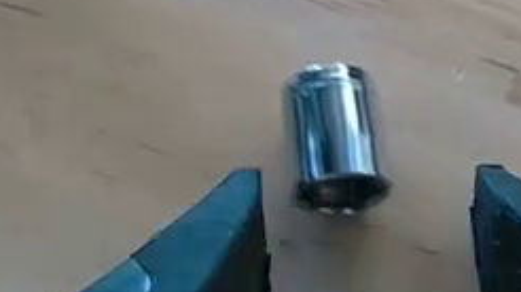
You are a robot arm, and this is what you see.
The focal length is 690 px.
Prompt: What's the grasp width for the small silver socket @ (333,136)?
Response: 13 mm

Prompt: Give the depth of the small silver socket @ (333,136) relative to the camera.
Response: 114 mm

